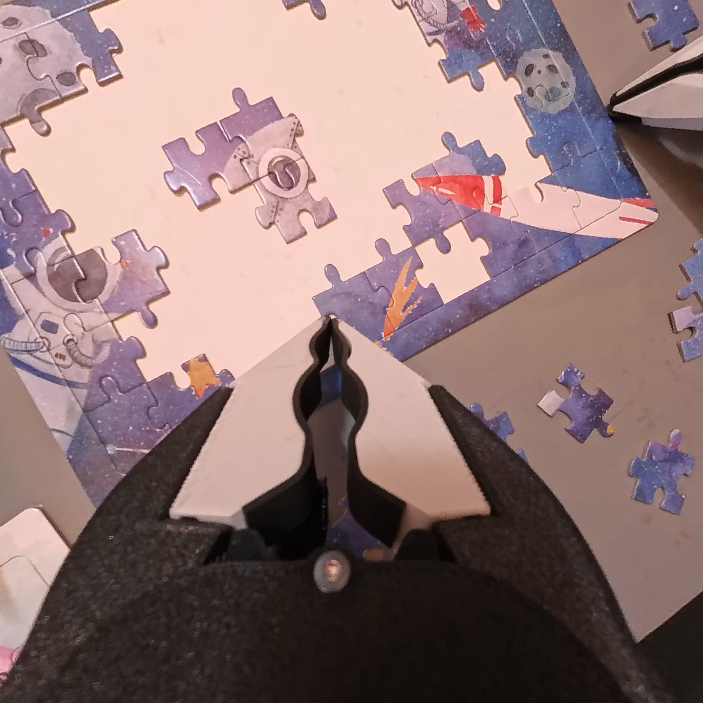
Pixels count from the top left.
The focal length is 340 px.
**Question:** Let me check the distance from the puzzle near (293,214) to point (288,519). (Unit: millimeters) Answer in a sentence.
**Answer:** Point (288,519) lies at a distance from the puzzle near (293,214) of about 131 mm.

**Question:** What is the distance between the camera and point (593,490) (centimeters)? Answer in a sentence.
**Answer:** The depth of point (593,490) is 17.4 cm.

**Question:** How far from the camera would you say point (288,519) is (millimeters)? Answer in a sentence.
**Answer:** Point (288,519) sits 70 mm from the camera.

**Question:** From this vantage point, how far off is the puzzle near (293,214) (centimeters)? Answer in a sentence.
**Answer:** The puzzle near (293,214) lies at roughly 15.5 cm from the camera.

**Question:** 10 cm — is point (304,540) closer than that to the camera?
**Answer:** no

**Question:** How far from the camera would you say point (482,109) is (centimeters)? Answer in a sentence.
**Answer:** From where the picture was taken, point (482,109) is about 17.2 cm away.

